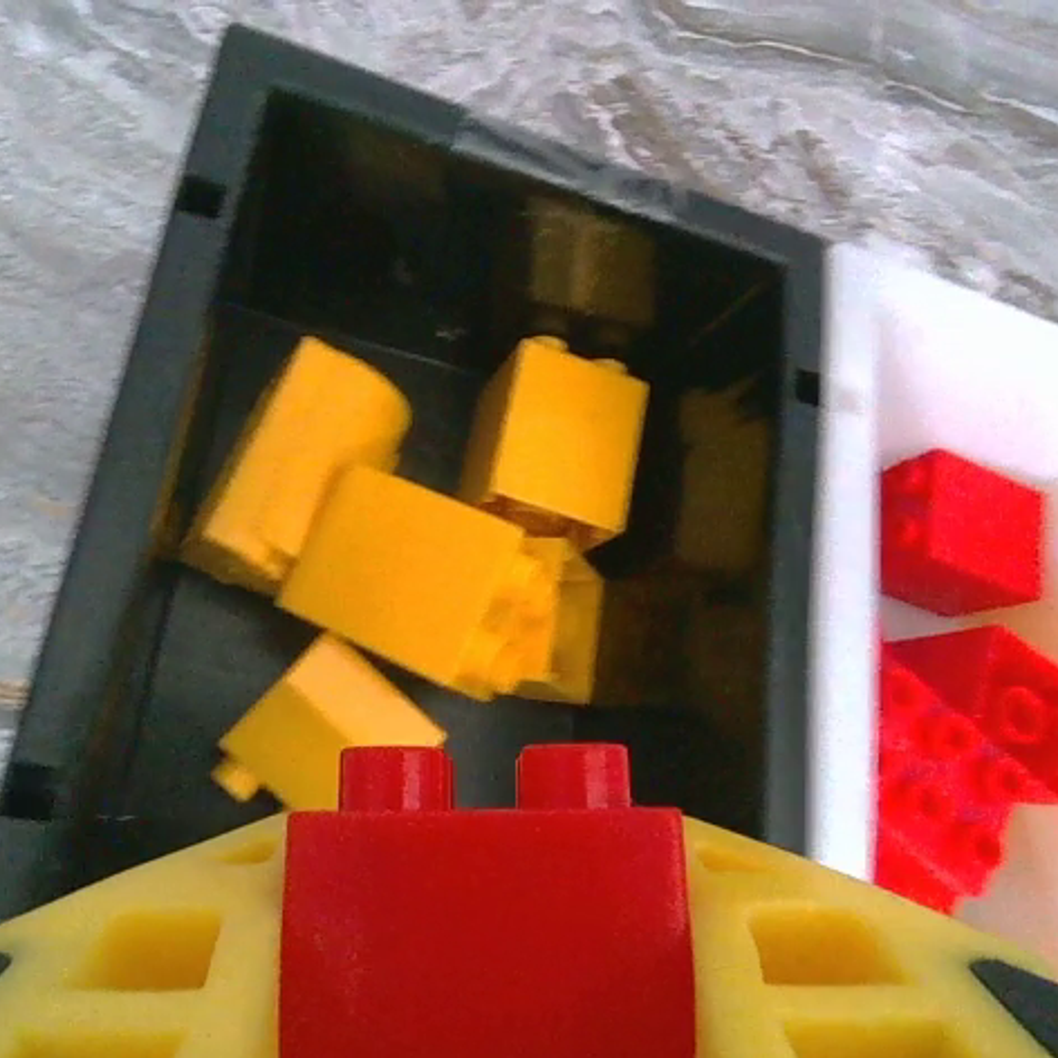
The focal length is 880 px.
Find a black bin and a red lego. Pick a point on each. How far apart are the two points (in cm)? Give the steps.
Black bin: pixel (355, 211), depth ~ 16.9 cm
Red lego: pixel (465, 942), depth ~ 5.7 cm
Offset in the image plane ~ 9.2 cm
Depth offset = 16.9 - 5.7 = 11.2 cm
Distance = sqrt(offset in the image plane**2 + depth offset**2) = sqrt(9.2**2 + 11.2**2) = 14.5 cm
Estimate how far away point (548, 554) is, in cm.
18.9
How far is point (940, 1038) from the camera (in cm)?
5.3
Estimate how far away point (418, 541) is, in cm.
16.5
